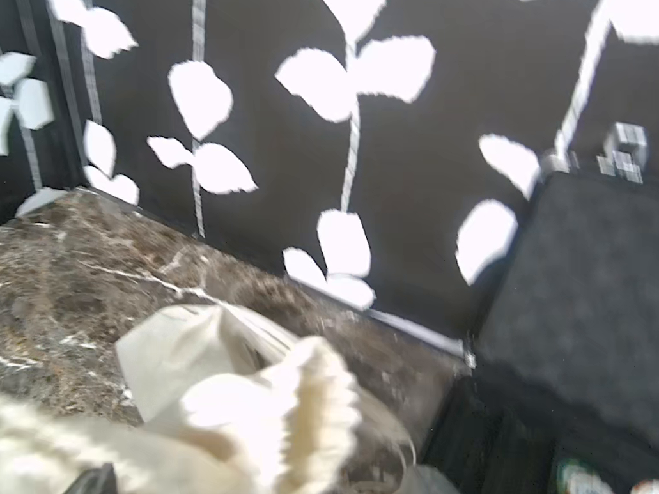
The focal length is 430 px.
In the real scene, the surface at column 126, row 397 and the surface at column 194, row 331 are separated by 14.9cm, point to point.
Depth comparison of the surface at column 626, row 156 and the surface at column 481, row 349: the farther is the surface at column 481, row 349.
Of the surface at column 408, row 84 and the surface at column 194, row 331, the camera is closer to the surface at column 194, row 331.
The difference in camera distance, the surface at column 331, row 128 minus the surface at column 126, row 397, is 9.1cm.
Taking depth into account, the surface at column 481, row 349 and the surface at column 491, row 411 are 5.6cm apart.
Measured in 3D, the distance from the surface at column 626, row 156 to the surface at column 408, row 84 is 18.7cm.
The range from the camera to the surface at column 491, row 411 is 46.4cm.
